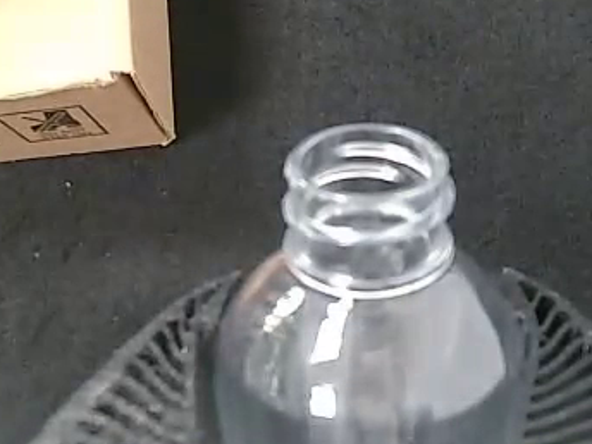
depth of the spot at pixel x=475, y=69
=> about 9.5 inches
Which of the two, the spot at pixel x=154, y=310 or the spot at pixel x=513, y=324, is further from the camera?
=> the spot at pixel x=154, y=310
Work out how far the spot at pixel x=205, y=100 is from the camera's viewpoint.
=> about 9.7 inches
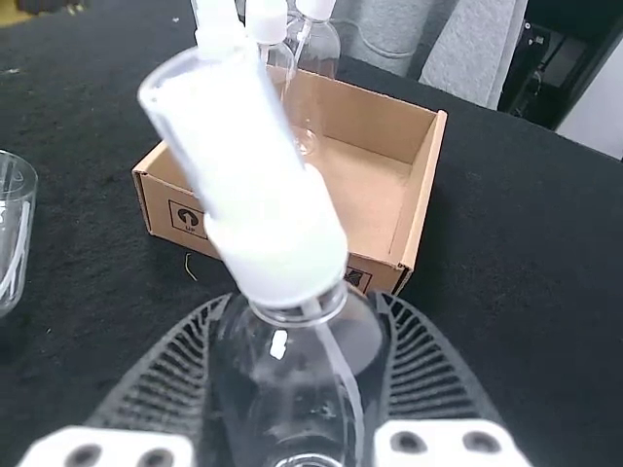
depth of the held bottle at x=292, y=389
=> about 3.8 inches
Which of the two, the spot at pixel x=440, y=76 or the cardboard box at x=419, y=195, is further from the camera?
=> the spot at pixel x=440, y=76
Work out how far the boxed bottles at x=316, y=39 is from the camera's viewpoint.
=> about 10.8 inches
